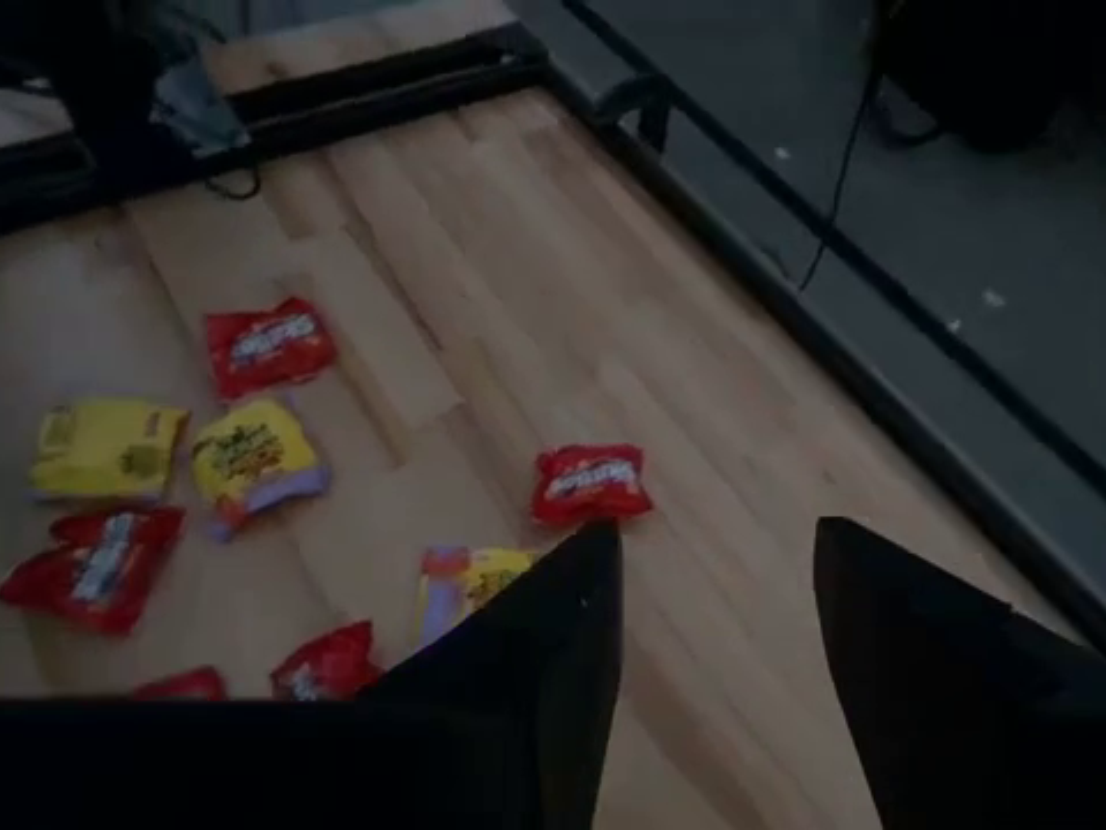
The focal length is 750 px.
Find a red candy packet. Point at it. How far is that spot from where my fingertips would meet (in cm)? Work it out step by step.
Where the fingertips would meet: at (729, 546), depth ~ 10.9 cm
Red candy packet: at (273, 346), depth ~ 51.8 cm
Forward = object depth - fingertip depth = 51.8 - 10.9 = 40.9 cm
Right of the fingertips ~ -27.7 cm
Down from the fingertips ~ -6.9 cm
Total distance = sqrt(forward**2 + right**2 + down**2) = sqrt(40.9**2 + (-27.7)**2 + (-6.9)**2) = 49.9 cm
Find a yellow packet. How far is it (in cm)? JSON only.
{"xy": [104, 448], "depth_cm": 45.3}
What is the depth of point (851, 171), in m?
2.186
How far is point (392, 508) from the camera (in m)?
0.476
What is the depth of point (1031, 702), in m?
0.058
